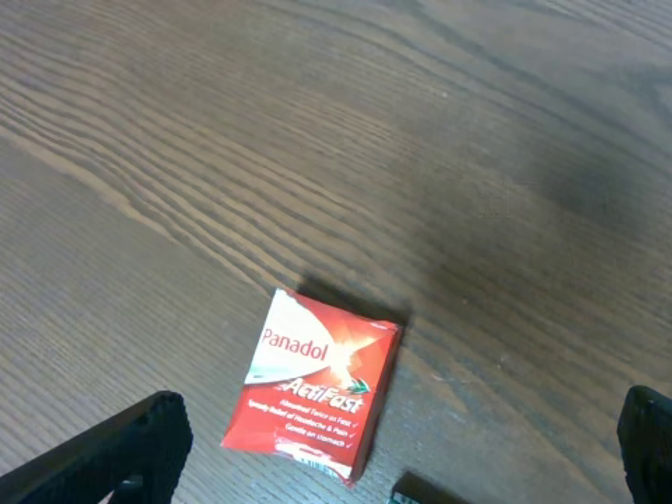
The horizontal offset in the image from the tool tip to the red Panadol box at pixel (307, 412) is 0.042m to the left.
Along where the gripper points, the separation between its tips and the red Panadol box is 0.097m.
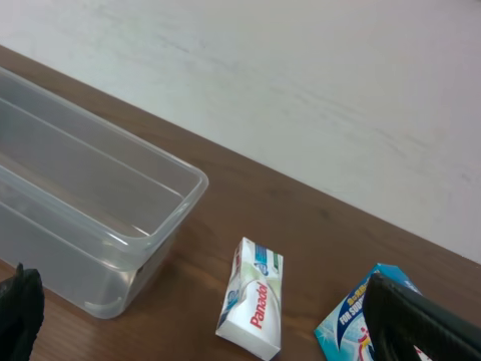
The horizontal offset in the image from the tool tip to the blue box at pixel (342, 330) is 0.123m to the right.
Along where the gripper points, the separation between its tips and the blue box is 0.135m.
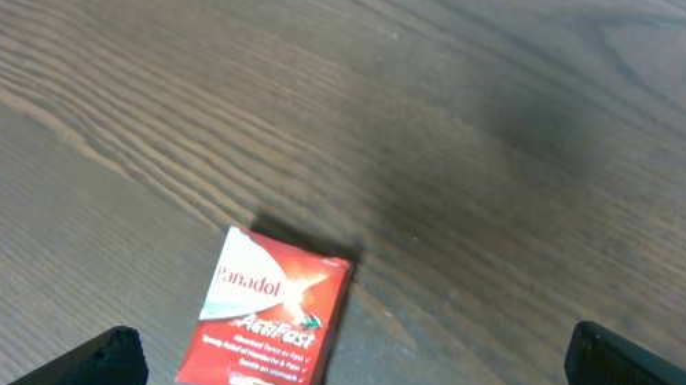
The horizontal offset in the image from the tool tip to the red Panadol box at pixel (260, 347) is 0.042m to the left.
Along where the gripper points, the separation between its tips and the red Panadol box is 0.098m.
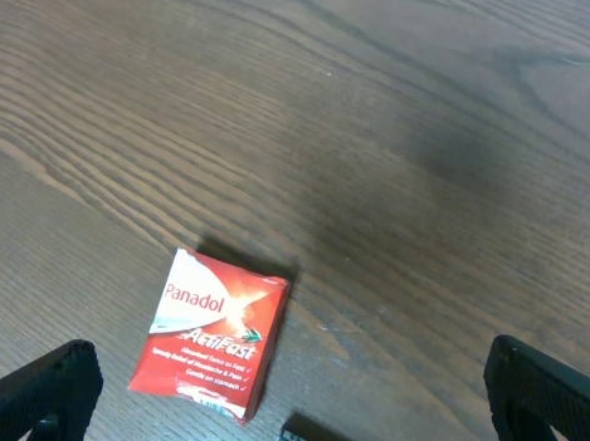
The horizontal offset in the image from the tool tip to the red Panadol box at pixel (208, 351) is 0.041m to the left.
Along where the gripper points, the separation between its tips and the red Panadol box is 0.100m.
